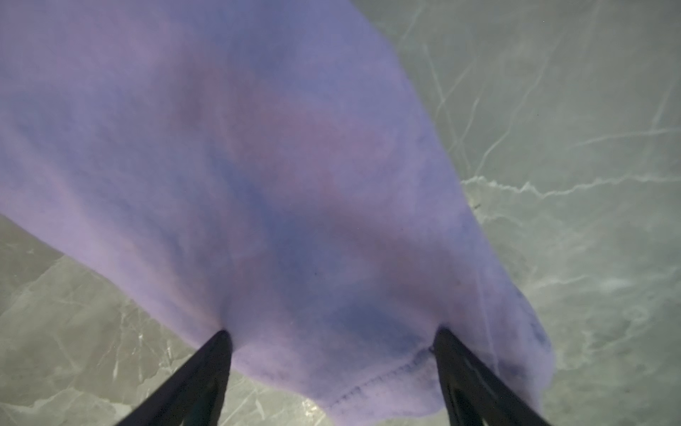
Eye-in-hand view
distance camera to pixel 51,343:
13.9 centimetres
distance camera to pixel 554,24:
8.8 centimetres
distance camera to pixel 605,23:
8.6 centimetres
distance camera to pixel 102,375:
13.8 centimetres
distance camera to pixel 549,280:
10.1 centimetres
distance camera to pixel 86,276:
12.9 centimetres
